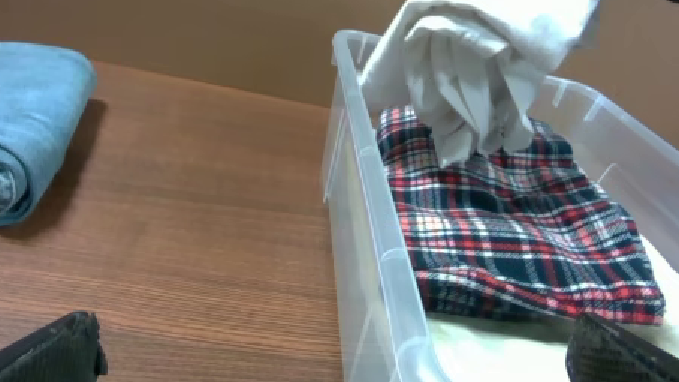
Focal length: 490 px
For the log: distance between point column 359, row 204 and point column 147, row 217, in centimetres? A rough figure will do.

20

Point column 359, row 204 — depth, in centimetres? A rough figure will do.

24

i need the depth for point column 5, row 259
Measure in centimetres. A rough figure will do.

30

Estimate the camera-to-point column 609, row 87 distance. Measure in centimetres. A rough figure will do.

63

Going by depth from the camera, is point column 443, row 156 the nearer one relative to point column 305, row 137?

yes

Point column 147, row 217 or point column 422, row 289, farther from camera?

point column 147, row 217

